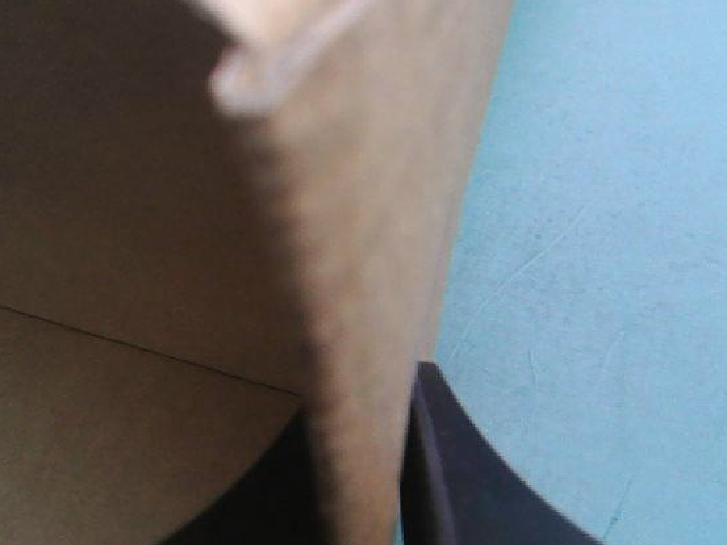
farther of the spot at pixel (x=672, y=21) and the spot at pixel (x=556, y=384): The spot at pixel (x=672, y=21)
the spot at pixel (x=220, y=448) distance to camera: 21.9 centimetres
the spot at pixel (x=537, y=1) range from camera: 33.7 centimetres
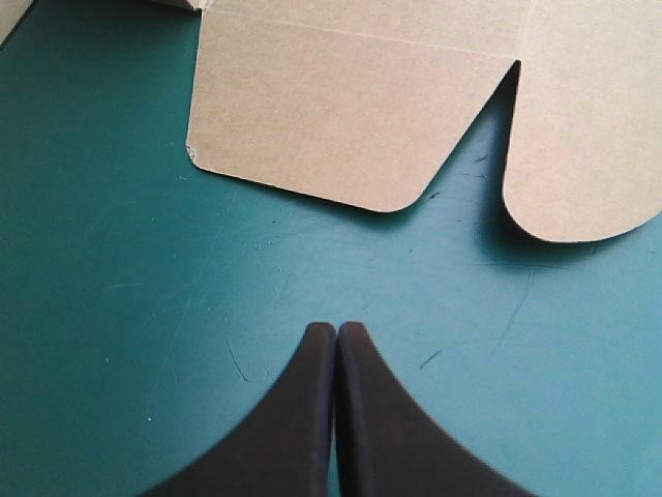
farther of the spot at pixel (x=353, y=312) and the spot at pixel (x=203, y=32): The spot at pixel (x=203, y=32)
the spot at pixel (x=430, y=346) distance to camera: 22.2 centimetres
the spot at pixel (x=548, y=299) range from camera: 22.9 centimetres
